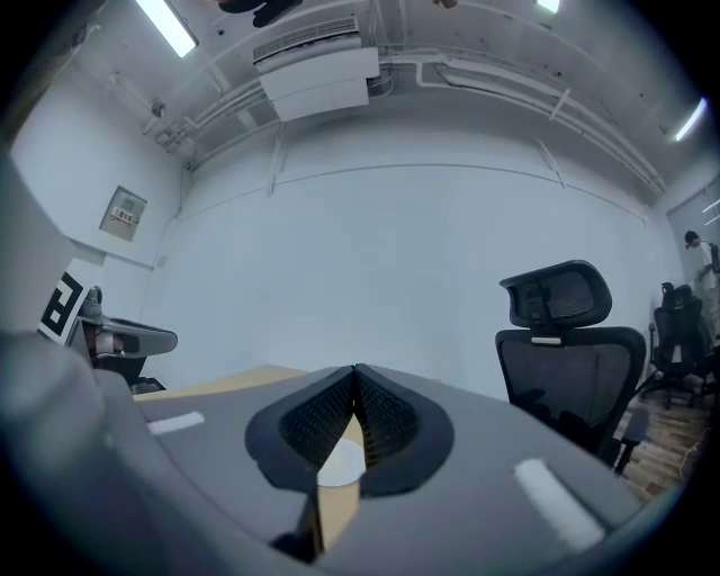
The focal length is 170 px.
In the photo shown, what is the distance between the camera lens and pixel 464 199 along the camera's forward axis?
3.186ft

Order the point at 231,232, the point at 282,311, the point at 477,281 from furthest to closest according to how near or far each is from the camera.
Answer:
the point at 231,232, the point at 282,311, the point at 477,281

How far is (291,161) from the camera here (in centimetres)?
131.3

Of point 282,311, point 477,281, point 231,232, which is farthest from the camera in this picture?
point 231,232

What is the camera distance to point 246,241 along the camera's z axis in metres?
1.181

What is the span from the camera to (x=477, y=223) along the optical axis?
3.025ft

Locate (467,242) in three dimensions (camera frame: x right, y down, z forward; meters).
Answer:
(0.647, -0.254, 0.907)

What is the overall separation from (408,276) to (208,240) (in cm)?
179.8

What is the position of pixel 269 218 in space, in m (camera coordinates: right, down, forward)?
(-0.701, -0.514, 1.189)

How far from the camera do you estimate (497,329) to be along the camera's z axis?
771mm

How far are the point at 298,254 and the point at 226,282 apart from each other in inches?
26.25

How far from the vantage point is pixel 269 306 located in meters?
1.019

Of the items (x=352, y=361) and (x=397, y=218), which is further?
(x=397, y=218)

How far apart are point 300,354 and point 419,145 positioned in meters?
1.759

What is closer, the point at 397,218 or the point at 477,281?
the point at 477,281

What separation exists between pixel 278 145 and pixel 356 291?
170.7cm

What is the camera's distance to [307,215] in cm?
112.8

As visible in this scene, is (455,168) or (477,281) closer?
(477,281)

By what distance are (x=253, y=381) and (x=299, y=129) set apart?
227.9 centimetres

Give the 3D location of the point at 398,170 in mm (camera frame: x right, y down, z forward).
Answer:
(288, -836, 1093)

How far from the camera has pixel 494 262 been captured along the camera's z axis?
85.4cm

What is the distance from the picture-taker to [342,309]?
36.72 inches

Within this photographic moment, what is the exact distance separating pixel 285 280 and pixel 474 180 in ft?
4.945
